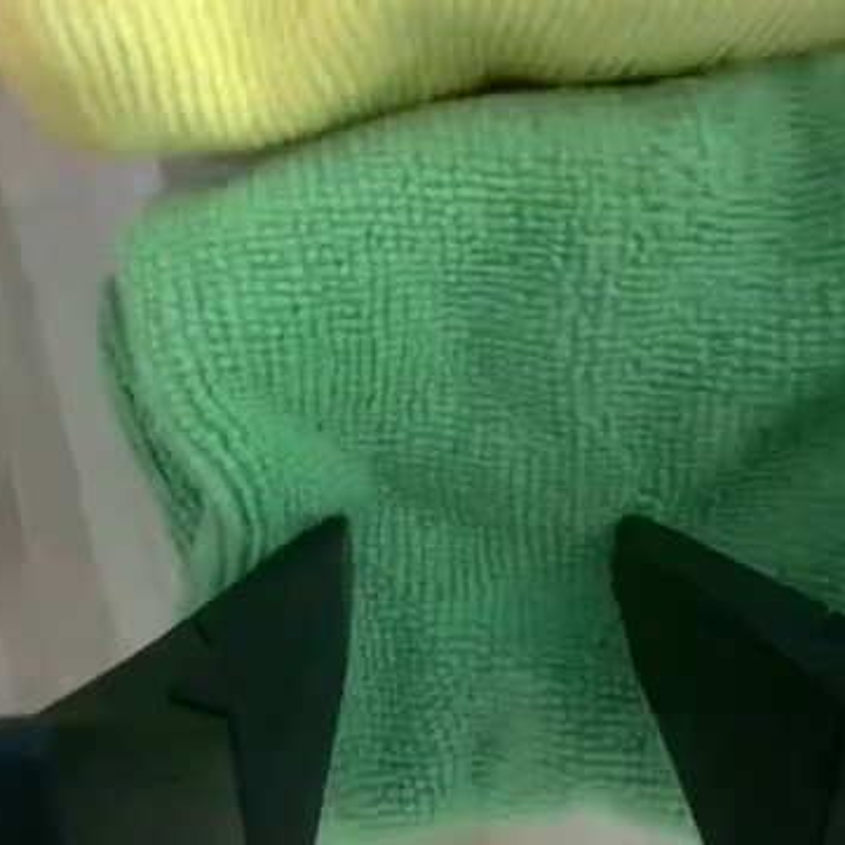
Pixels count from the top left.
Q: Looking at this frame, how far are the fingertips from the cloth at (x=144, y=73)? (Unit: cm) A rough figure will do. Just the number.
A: 8
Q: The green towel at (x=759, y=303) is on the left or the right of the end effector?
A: right
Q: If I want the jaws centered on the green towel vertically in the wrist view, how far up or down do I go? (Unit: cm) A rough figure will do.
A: 4 up
